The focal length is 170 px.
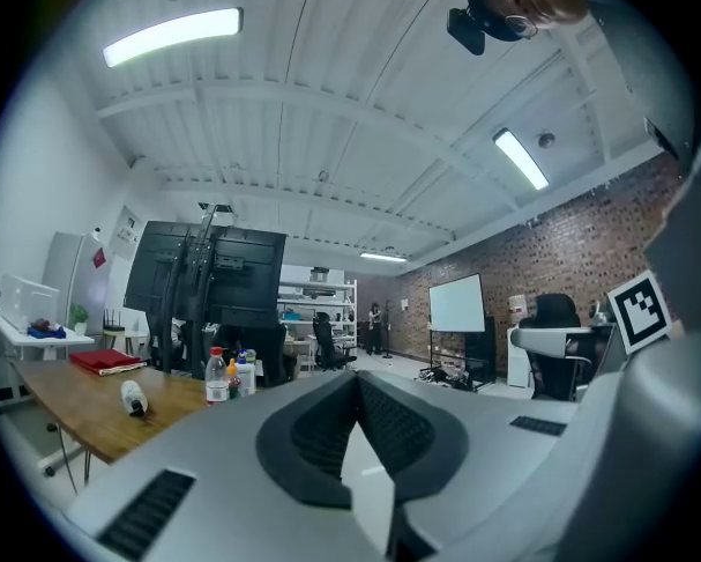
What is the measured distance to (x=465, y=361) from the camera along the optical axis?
265.5cm

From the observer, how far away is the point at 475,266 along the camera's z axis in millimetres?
3128

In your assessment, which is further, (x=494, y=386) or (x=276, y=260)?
(x=494, y=386)

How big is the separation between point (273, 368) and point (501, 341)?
360.0 centimetres

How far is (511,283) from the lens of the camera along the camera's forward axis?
2389 mm

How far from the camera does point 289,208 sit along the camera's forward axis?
3.053 m

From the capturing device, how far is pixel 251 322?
1078 millimetres

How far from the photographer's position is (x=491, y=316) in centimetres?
267.5

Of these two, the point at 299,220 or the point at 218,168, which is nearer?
the point at 218,168

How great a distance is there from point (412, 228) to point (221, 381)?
3622mm

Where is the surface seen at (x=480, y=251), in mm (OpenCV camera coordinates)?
(2665, -604, 3027)

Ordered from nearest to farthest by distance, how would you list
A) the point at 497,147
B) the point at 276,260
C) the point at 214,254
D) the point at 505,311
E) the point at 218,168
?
the point at 214,254 < the point at 276,260 < the point at 497,147 < the point at 218,168 < the point at 505,311

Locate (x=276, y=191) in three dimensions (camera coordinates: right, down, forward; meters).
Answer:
(-1.193, -1.435, 2.510)

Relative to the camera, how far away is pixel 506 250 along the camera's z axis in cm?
250.9

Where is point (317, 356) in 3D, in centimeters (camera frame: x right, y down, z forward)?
(-56.0, 125.7, 273.8)

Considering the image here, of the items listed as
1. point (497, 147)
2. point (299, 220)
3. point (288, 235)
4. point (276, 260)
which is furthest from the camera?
point (288, 235)

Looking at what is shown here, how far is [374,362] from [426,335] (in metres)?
1.532

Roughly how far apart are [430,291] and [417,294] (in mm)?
1209

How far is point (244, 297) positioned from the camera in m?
1.117

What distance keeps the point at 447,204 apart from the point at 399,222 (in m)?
0.973

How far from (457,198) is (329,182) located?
2.192m

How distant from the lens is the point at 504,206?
253.2 cm

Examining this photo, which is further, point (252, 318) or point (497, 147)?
point (497, 147)
